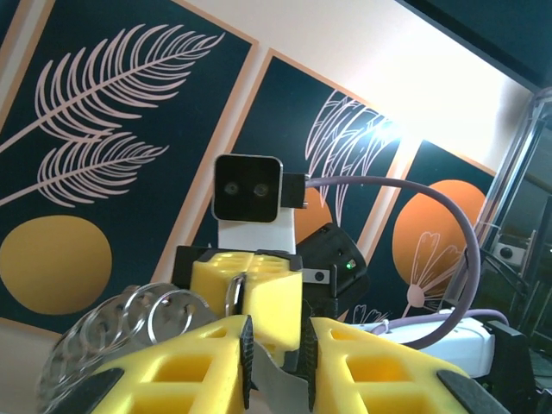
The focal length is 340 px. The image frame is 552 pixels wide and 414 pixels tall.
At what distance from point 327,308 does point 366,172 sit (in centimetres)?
52.5

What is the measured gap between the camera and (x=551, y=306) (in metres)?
0.575

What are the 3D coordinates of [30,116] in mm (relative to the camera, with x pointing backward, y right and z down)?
(-552, -398, -150)

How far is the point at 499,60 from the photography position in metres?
2.337

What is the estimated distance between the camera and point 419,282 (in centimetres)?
74.2

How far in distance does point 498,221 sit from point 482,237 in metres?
0.047

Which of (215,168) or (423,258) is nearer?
(215,168)

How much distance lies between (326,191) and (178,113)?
0.311 m

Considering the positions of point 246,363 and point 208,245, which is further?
point 208,245

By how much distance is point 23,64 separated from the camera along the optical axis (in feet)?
1.773

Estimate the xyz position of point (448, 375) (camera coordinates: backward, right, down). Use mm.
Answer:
(-62, 32, 31)

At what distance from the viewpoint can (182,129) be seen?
0.604 metres

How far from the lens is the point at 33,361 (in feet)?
1.920

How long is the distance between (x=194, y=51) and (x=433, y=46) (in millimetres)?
476

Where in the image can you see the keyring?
(141, 318)

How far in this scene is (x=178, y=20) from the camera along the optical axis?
58.2 centimetres

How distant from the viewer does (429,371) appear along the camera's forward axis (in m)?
0.063

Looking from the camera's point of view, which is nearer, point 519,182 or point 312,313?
point 312,313
